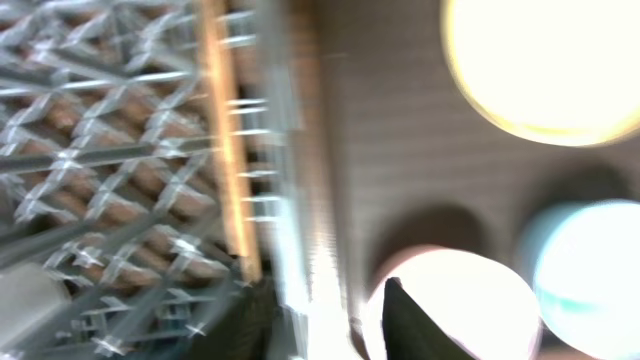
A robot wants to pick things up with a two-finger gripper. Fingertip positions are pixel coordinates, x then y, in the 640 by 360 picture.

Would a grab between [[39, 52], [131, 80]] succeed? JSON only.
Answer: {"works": true}

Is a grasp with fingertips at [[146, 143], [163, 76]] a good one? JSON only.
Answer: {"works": false, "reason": "misses"}

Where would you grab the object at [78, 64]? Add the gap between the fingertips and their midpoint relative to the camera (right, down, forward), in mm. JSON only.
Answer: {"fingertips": [[81, 92], [89, 37]], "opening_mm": 32, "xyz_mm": [-141, -69, 191]}

